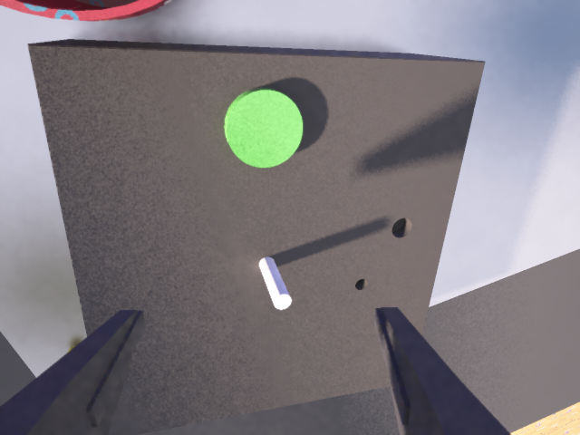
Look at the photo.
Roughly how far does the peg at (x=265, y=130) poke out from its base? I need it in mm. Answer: 6
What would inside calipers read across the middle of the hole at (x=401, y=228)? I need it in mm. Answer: 10
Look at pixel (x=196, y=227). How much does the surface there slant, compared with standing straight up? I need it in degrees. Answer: 90
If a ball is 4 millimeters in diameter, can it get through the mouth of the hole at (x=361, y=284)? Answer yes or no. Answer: Yes.
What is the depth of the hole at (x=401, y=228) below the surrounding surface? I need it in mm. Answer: 7
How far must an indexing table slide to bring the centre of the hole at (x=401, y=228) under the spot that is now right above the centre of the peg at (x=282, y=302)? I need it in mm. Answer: 65
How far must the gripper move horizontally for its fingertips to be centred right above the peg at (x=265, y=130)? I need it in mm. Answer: 43
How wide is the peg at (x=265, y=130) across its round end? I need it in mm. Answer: 28
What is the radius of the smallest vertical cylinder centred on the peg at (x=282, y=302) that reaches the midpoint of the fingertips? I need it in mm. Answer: 23
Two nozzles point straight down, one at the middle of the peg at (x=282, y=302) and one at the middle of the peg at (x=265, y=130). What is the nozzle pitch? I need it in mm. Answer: 60
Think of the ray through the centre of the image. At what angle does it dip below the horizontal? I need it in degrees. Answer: 61
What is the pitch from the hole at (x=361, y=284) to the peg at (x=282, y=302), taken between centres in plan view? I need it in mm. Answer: 50
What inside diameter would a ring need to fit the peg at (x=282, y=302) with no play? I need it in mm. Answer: 7
